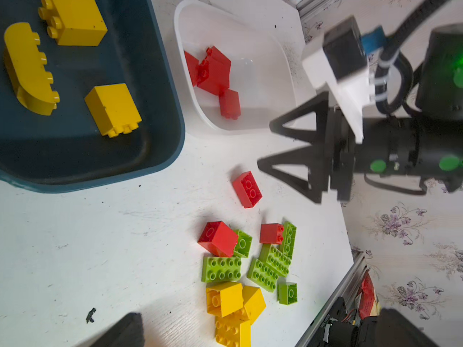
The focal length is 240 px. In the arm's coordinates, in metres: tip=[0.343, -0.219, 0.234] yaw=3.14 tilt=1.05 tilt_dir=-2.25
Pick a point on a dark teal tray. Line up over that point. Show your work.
Dark teal tray: pixel (50, 155)
Spot straight below the gripper: (97, 284)
Offset right in the image: about -0.057 m
Offset up in the image: about 0.111 m
Image right, in the arm's axes = (cos(yaw), sin(yaw)) = (cos(3.14), sin(3.14)) = (-1.000, 0.002)
Image up, in the arm's axes = (-sin(yaw), cos(yaw)) = (-0.002, -1.000)
Move = offset right * image right + offset up * image up = -0.057 * (-1.000, 0.002) + 0.111 * (-0.002, -1.000) = (0.057, -0.111) m
New position = tip + move = (0.343, -0.219) + (0.057, -0.111) = (0.400, -0.330) m
Distance to move = sqrt(0.057^2 + (-0.111)^2) = 0.125 m
Lined up before the move (within 0.02 m)? 0.125 >= 0.02, so no
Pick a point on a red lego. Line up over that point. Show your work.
Red lego: pixel (218, 240)
Spot straight below the gripper: (97, 284)
Offset right in the image: about 0.125 m
Offset up in the image: about 0.045 m
Image right, in the arm's axes = (cos(yaw), sin(yaw)) = (cos(3.14), sin(3.14)) = (-1.000, 0.002)
Image up, in the arm's axes = (-sin(yaw), cos(yaw)) = (-0.002, -1.000)
Move = offset right * image right + offset up * image up = 0.125 * (-1.000, 0.002) + 0.045 * (-0.002, -1.000) = (-0.125, -0.045) m
New position = tip + move = (0.343, -0.219) + (-0.125, -0.045) = (0.218, -0.264) m
Distance to move = sqrt((-0.125)^2 + (-0.045)^2) = 0.133 m
Lined up before the move (within 0.02 m)? 0.133 >= 0.02, so no
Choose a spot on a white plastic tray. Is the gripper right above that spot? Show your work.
White plastic tray: pixel (206, 27)
Spot straight below the gripper: (97, 284)
Offset right in the image: about 0.075 m
Offset up in the image: about 0.328 m
Image right, in the arm's axes = (cos(yaw), sin(yaw)) = (cos(3.14), sin(3.14)) = (-1.000, 0.002)
Image up, in the arm's axes = (-sin(yaw), cos(yaw)) = (-0.002, -1.000)
Move = offset right * image right + offset up * image up = 0.075 * (-1.000, 0.002) + 0.328 * (-0.002, -1.000) = (-0.076, -0.328) m
New position = tip + move = (0.343, -0.219) + (-0.076, -0.328) = (0.267, -0.547) m
Distance to move = sqrt((-0.076)^2 + (-0.328)^2) = 0.337 m
Lined up (within 0.02 m)? 0.337 >= 0.02, so no
